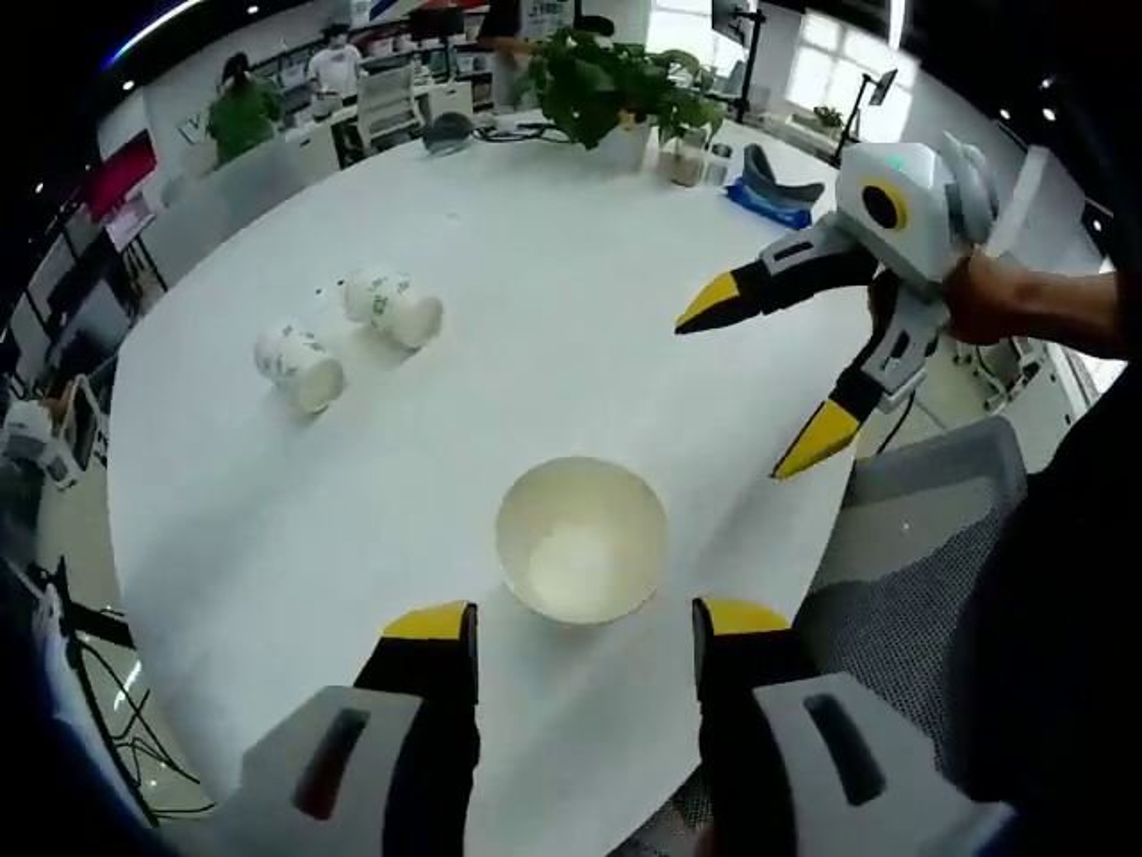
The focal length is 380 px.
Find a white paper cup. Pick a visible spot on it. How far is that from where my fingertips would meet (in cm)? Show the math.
Where the fingertips would meet: at (572, 573), depth ≈ 12.4 cm
White paper cup: at (580, 525), depth ≈ 15.7 cm
Forward = object depth − fingertip depth = 15.7 − 12.4 = 3.3 cm
Right of the fingertips ≈ 0.3 cm
Down from the fingertips ≈ -0.9 cm
Distance = √(forward² + right² + down²) = √(3.3² + 0.3² + (-0.9)²) = 3.4 cm
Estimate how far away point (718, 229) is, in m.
0.514
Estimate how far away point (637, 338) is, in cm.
36.2
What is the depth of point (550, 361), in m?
0.338
